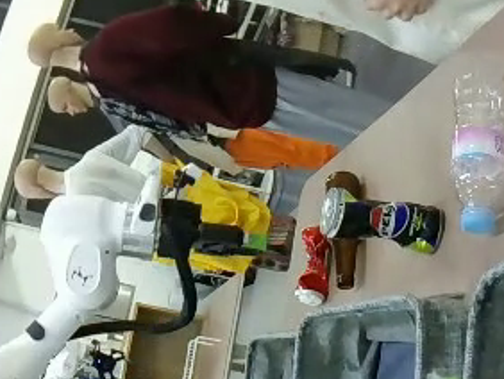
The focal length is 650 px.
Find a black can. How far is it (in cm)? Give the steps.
Location: (415, 226)
Opposite edges: (321, 212), (442, 231)
Apparent size = √((442 − 321)² + (231 − 212)²) = 122 px
Physical size ≈ 13.7 cm
Distance from the camera = focal length × physical size ÷ apparent size = 650 × 13.7 ÷ 122 = 73.0 cm
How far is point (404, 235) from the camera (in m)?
0.693
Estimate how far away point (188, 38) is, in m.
2.031
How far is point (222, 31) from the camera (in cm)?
209.2
